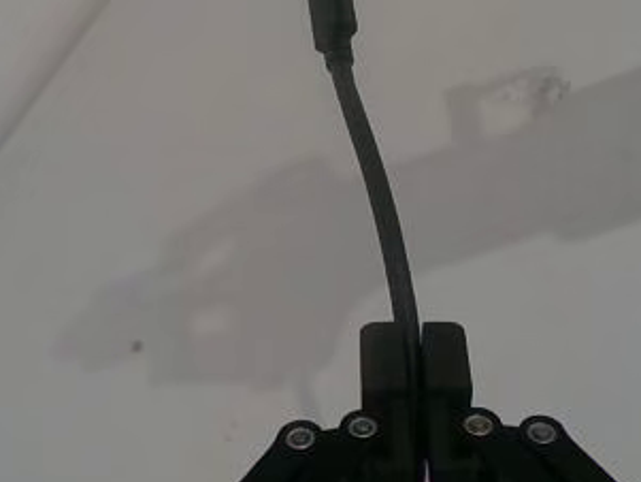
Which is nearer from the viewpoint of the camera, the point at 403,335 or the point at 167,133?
the point at 403,335

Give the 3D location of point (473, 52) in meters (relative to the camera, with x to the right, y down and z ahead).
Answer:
(0.066, -0.080, 0.354)

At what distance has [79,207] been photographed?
0.398m

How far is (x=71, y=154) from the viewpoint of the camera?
43.5 centimetres

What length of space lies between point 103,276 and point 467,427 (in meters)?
0.240

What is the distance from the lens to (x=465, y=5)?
1.243 feet

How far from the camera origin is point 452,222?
11.64 inches

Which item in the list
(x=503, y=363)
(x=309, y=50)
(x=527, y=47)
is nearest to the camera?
(x=503, y=363)

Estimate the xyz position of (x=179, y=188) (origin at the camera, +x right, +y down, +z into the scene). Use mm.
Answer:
(-61, -23, 376)

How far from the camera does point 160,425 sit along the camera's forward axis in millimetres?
293

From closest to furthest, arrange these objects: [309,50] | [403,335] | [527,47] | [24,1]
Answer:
[403,335], [527,47], [309,50], [24,1]

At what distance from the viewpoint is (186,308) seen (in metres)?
0.326

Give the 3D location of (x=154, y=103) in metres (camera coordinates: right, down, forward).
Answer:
(-0.084, -0.070, 0.433)

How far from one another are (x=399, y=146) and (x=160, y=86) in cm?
16.4

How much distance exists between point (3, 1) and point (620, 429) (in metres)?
0.438

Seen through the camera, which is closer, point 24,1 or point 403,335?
point 403,335

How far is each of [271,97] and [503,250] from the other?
0.158 m

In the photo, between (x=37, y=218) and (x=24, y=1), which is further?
(x=24, y=1)

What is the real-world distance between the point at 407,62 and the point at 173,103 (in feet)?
0.417

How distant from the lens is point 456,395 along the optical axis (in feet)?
0.515

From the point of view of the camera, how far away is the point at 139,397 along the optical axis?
30.5 cm

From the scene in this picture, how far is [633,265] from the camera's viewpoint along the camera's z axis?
10.21 inches

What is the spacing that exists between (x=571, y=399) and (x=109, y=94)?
313 mm
